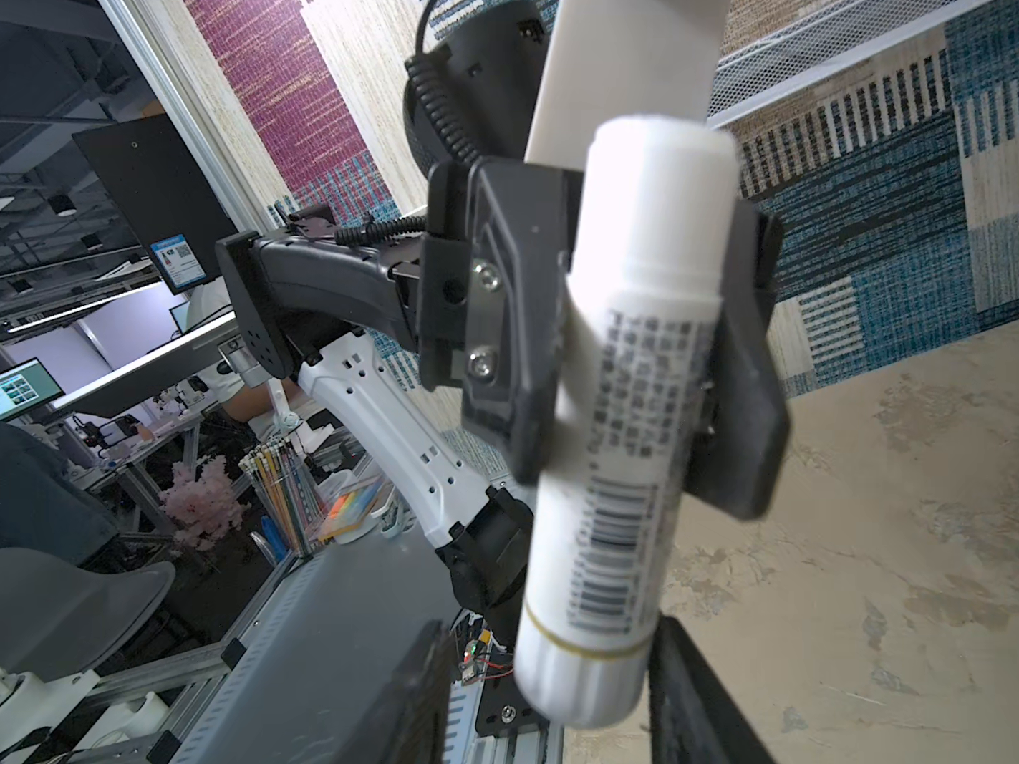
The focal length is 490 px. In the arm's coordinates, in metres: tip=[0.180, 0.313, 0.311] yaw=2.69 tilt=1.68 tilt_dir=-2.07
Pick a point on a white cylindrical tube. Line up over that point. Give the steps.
White cylindrical tube: pixel (631, 395)
Spot straight below the gripper: below the picture
Gap right in the picture ≈ 0.033 m
Gap up in the picture ≈ -0.008 m, ignoring height (the point only appears above the landing spot because of the viewpoint)
Picture right, in the arm's axes = (cos(yaw), sin(yaw)) = (cos(2.69), sin(2.69)) = (-0.900, 0.436)
Picture up, in the arm's axes = (-sin(yaw), cos(yaw)) = (-0.436, -0.900)
Move = gap right × picture right + gap up × picture up = 0.033 × (-0.900, 0.436) + (-0.008) × (-0.436, -0.900) = (-0.026, 0.022) m
Goal = tip + move = (0.180, 0.313) + (-0.026, 0.022) = (0.154, 0.335) m
Distance to move = √((-0.026)² + 0.022²) = 0.034 m
Lined up already (within 0.02 m)? 0.034 ≥ 0.02, so no
